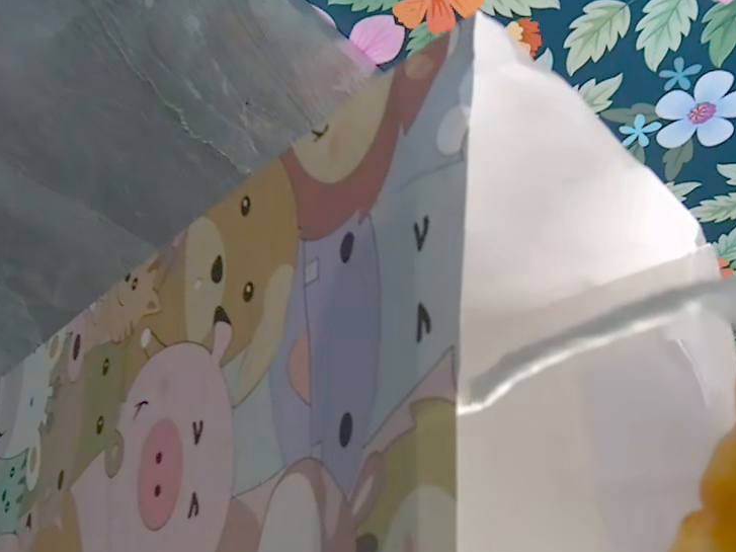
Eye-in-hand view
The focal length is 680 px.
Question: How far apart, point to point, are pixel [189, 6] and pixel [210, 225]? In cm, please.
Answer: 32.3 centimetres

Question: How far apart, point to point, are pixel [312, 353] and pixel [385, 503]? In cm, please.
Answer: 3.5 centimetres

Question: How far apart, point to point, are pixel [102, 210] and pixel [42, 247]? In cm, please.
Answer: 3.9 centimetres

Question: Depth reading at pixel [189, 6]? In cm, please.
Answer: 45.8 centimetres

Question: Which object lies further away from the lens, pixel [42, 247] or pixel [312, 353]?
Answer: pixel [42, 247]

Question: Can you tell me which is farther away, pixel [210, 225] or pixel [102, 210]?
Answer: pixel [102, 210]

